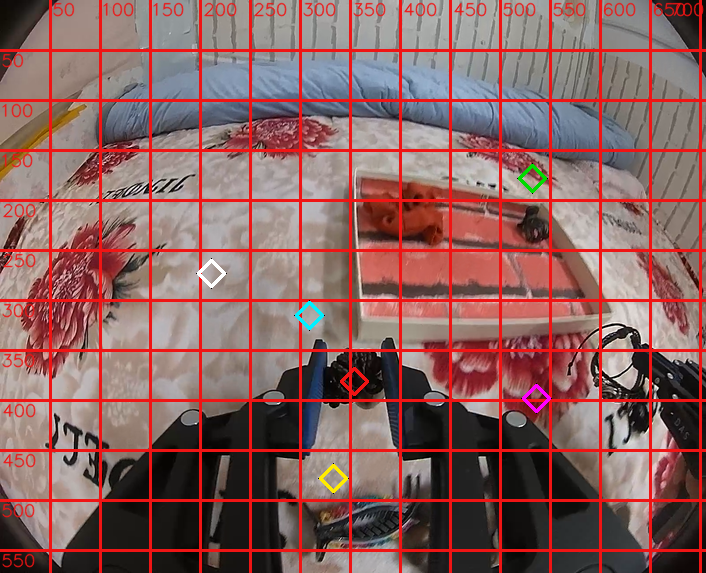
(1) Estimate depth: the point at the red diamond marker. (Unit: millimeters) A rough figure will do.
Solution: It's about 115mm away.
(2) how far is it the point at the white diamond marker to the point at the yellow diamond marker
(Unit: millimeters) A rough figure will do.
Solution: About 223mm, straight-line.
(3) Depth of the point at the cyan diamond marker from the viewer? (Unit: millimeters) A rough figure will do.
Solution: About 236mm from the camera.
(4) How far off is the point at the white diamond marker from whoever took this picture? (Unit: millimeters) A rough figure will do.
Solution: I'd estimate 257mm.
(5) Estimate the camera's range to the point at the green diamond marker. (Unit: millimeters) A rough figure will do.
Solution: Looks like 498mm.
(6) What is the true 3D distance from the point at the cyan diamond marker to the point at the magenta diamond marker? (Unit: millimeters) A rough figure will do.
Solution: It comes to 228mm.
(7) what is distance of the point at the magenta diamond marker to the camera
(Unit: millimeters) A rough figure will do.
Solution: Depth: 194mm.
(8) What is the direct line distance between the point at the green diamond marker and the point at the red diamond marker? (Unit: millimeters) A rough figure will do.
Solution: ~631mm
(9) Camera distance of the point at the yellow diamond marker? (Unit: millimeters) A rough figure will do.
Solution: Around 152mm.
